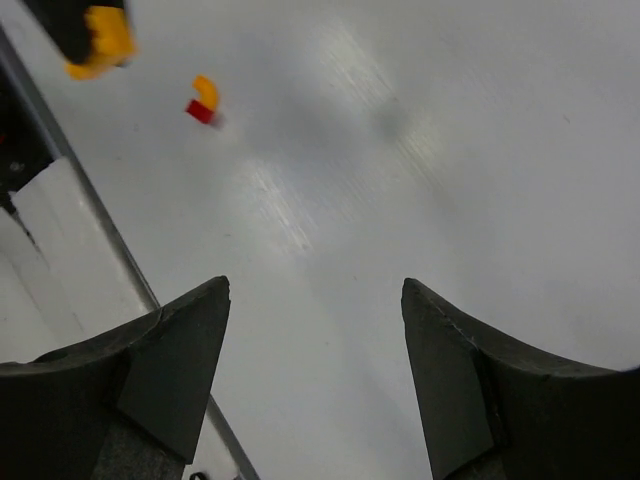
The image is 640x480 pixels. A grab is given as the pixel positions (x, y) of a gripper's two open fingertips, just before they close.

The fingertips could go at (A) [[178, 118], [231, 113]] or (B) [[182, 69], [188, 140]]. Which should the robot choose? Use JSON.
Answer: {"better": "A", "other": "slips"}

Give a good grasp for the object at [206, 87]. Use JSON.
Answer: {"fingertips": [[180, 112], [229, 107]]}

